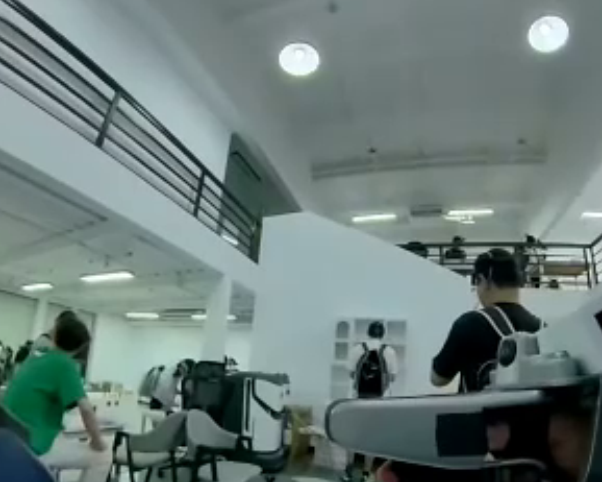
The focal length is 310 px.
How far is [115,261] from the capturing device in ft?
14.670

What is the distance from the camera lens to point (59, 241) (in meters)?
3.524

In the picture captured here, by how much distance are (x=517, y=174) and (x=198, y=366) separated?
8372mm

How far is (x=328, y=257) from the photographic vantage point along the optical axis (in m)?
4.848

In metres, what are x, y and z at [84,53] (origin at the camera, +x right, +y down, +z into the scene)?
(-2.041, -1.990, 2.637)

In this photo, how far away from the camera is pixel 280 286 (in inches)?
191.76

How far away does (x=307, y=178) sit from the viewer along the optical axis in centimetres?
780.6

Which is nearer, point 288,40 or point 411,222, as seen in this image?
point 288,40

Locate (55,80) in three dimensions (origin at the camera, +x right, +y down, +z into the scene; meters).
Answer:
(-2.131, -1.591, 2.351)

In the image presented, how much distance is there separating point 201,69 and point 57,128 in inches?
103.18

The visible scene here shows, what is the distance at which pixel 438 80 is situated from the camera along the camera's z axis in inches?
215.05

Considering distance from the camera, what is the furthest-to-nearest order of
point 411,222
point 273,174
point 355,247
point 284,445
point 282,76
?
point 411,222 > point 273,174 > point 282,76 > point 355,247 > point 284,445

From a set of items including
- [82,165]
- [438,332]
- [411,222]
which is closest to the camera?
[82,165]

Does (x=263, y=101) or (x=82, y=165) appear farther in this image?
(x=263, y=101)

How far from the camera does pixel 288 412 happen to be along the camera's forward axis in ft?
11.657

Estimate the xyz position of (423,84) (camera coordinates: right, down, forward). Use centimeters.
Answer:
(220.7, -287.8, 558.2)

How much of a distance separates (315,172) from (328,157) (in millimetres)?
577

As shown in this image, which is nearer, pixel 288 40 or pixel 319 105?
pixel 288 40

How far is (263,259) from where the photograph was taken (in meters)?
5.179

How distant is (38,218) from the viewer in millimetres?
3142

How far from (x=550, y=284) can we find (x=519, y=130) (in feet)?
10.557

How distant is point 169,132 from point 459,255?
5812 millimetres

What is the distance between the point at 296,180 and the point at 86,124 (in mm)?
4914
